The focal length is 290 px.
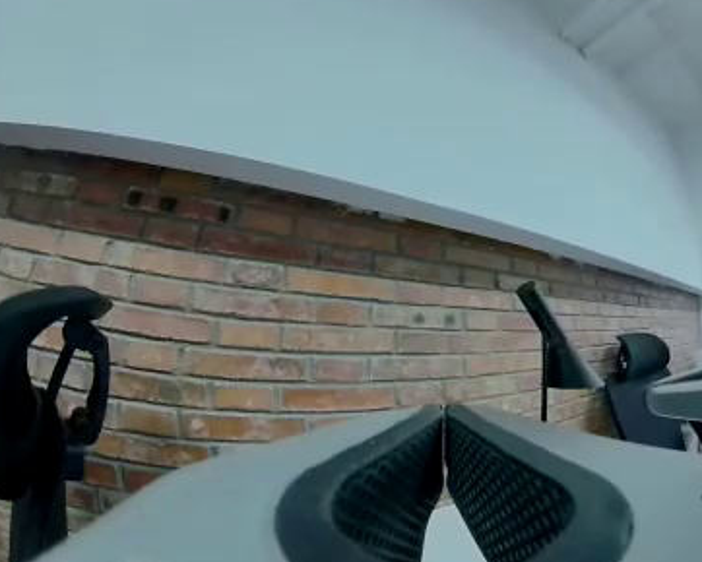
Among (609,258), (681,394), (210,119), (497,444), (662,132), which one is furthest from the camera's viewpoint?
(662,132)

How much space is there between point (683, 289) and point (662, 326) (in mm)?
442

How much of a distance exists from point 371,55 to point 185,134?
44.8cm

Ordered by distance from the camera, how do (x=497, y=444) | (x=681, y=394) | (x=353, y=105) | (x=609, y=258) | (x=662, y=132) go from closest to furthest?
(x=497, y=444)
(x=681, y=394)
(x=353, y=105)
(x=609, y=258)
(x=662, y=132)

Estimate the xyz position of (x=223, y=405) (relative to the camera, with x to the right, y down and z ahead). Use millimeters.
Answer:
(-244, 228, 540)

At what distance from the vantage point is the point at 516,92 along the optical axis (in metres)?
0.734

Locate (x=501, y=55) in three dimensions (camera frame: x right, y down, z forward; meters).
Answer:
(0.464, -0.793, 0.756)

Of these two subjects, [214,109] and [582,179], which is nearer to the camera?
[214,109]

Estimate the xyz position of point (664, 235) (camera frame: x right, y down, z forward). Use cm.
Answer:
(155.5, -22.7, 92.3)

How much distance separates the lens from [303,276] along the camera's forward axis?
621 millimetres

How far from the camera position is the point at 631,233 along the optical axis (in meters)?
0.803

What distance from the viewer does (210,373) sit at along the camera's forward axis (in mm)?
547

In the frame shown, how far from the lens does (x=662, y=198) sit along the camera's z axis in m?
0.999

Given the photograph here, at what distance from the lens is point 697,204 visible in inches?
50.78

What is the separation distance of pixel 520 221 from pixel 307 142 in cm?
52.0

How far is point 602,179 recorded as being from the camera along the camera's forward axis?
797 mm

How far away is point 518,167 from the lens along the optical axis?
0.664 metres

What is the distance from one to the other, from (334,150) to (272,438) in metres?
0.555

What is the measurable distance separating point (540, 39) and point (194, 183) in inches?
57.51

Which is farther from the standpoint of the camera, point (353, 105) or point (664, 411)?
point (353, 105)

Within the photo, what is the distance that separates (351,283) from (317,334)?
128 millimetres

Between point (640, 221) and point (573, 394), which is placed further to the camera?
point (640, 221)

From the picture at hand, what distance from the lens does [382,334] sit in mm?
639
